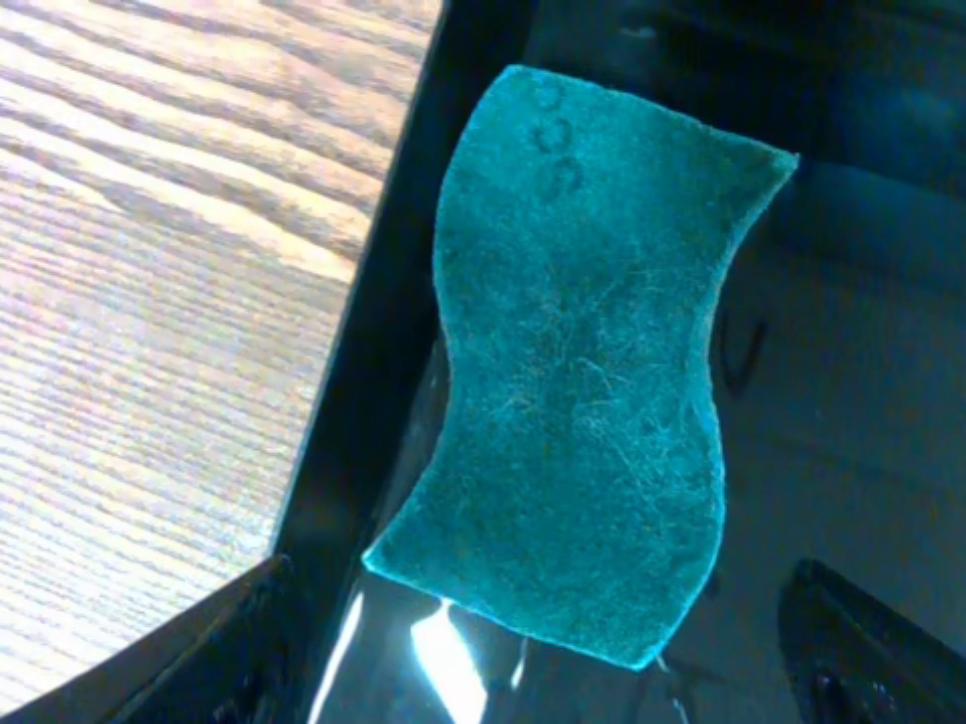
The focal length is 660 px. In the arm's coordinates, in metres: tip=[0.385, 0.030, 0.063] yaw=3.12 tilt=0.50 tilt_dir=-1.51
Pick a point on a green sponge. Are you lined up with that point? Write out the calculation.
Green sponge: at (554, 529)
Going straight down, the gripper lands at: (546, 533)
Gap right in the picture ≈ 0.002 m
Gap up in the picture ≈ 0.001 m
Picture right, in the arm's axes = (cos(yaw), sin(yaw)) = (cos(3.12), sin(3.12)) = (-1.000, 0.022)
Picture up, in the arm's axes = (-sin(yaw), cos(yaw)) = (-0.022, -1.000)
Move = gap right * picture right + gap up * picture up = 0.002 * (-1.000, 0.022) + 0.001 * (-0.022, -1.000) = (-0.002, -0.001) m
Target = tip + move = (0.385, 0.030) + (-0.002, -0.001) = (0.383, 0.029) m
Distance to move = sqrt((-0.002)^2 + (-0.001)^2) = 0.002 m
Lined up (within 0.02 m)? 0.002 < 0.02, so yes
